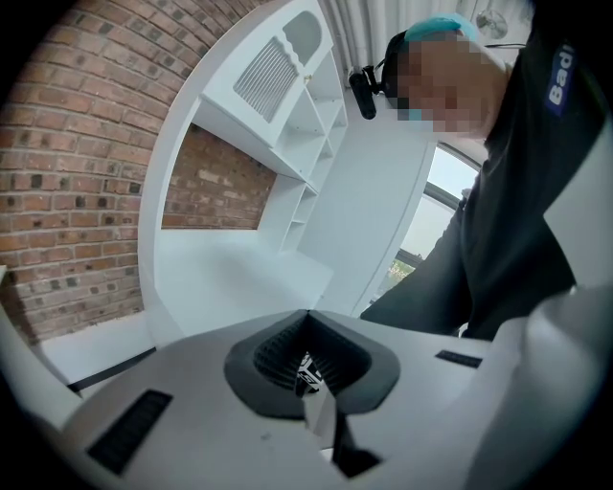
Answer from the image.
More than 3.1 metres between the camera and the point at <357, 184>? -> Nope
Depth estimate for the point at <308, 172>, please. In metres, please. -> Roughly 0.82 metres
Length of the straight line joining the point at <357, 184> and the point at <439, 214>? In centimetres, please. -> Roughly 111 centimetres
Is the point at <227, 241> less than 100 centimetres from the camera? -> Yep
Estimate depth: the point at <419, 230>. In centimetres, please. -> Roughly 148 centimetres
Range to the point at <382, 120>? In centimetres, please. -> Roughly 116 centimetres
